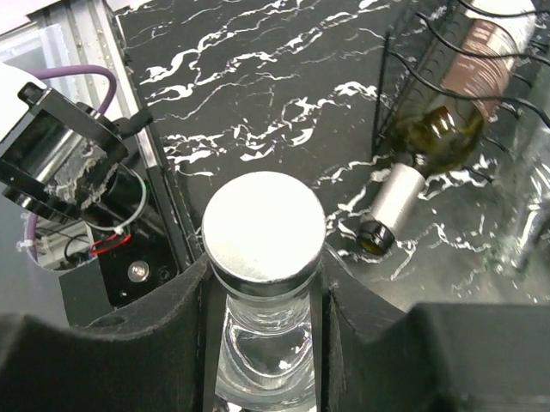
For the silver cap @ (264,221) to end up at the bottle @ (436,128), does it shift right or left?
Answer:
Right
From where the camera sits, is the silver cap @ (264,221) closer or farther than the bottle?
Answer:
Closer
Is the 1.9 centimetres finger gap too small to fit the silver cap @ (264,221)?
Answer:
Yep
